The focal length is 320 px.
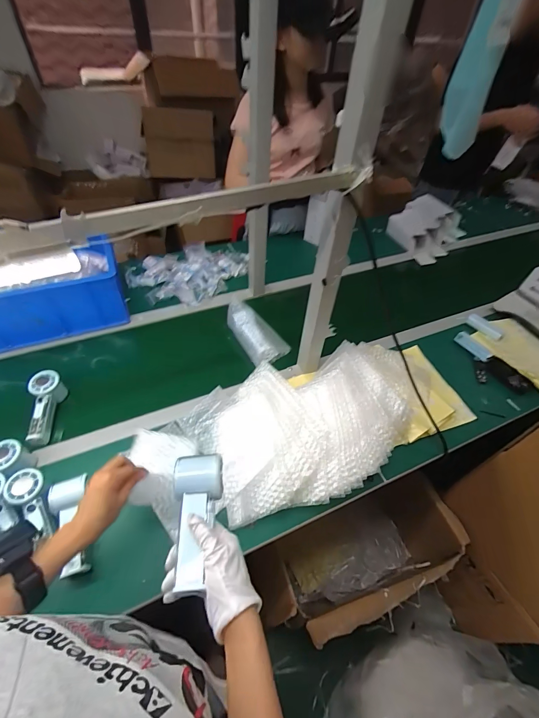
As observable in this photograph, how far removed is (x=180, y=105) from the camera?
1.884 metres

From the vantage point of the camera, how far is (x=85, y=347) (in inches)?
32.44

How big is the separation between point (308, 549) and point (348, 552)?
0.443ft

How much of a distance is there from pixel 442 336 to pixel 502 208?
1.037 metres

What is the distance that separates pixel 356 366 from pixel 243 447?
302 millimetres

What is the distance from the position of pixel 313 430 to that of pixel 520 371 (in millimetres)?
610

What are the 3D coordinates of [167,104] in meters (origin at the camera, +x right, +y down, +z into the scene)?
(-0.611, -1.524, 1.920)

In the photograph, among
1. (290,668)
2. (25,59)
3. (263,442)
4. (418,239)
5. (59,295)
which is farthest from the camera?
(25,59)

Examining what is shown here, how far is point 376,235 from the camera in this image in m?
1.313

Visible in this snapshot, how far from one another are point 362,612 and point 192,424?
23.89 inches

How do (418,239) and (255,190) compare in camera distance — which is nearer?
(255,190)

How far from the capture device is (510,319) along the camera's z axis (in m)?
0.967

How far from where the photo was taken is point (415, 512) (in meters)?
1.106

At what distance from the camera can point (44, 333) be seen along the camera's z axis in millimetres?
791

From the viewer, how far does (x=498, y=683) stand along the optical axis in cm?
81.4

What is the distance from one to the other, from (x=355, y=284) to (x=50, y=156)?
7.158 ft

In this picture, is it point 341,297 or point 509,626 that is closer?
point 509,626

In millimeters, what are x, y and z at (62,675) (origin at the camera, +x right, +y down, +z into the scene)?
(-131, 201, 203)

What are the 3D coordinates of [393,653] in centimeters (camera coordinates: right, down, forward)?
(35.6, 84.5, 92.0)

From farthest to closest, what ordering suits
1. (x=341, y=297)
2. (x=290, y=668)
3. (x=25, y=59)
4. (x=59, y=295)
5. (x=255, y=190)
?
(x=25, y=59)
(x=341, y=297)
(x=290, y=668)
(x=59, y=295)
(x=255, y=190)

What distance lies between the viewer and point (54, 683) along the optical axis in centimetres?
19.7

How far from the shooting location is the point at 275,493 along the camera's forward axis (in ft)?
1.851

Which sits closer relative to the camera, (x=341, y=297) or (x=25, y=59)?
(x=341, y=297)
